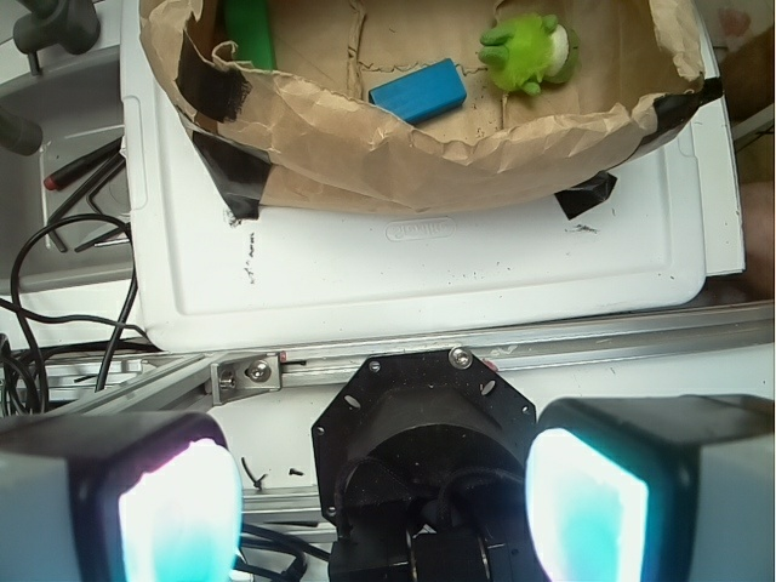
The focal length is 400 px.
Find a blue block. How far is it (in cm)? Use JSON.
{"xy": [418, 91], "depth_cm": 27.4}
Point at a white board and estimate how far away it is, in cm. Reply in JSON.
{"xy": [424, 268], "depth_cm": 28.3}
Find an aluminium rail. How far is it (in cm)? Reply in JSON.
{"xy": [546, 352], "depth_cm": 27.6}
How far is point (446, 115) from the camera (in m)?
0.282
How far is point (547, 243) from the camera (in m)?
0.280
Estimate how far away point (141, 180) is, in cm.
29.2
